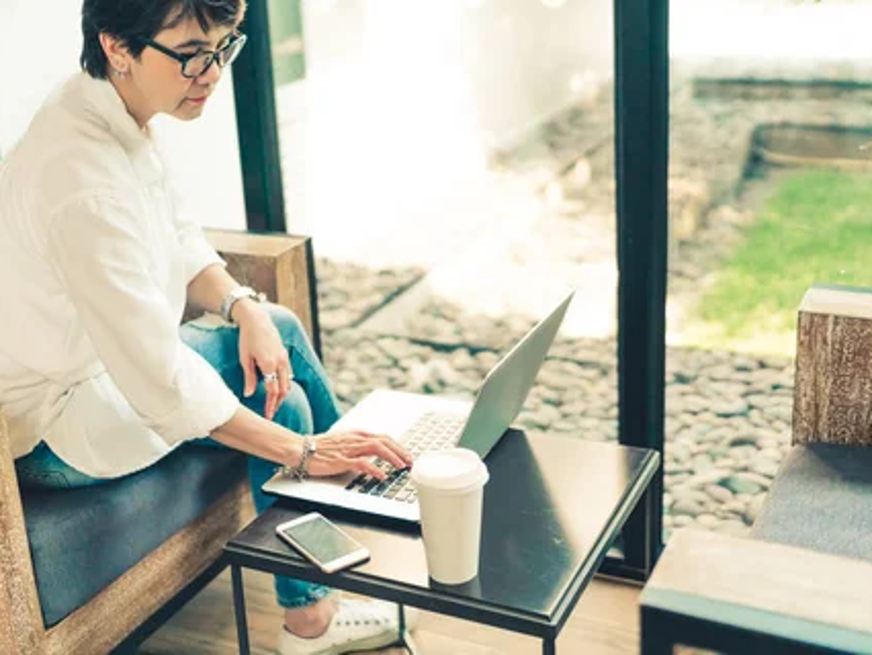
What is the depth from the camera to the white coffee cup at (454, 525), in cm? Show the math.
Opposite edges: (444, 448), (469, 582)
Actual size across the line of sight: about 15.8 cm
Apparent size = sqrt((469 - 444)^2 + (582 - 448)^2) = 136 px
Focal length: about 1140 px
Distance = focal length * actual size / apparent size = 1140 * 15.8 / 136 = 132.4 cm
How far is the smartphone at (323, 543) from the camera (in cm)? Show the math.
Opposite edges: (276, 528), (369, 557)
Actual size across the line of sight: about 12.6 cm
Apparent size = sqrt((369 - 276)^2 + (557 - 528)^2) = 97 px
Distance = focal length * actual size / apparent size = 1140 * 12.6 / 97 = 148.1 cm
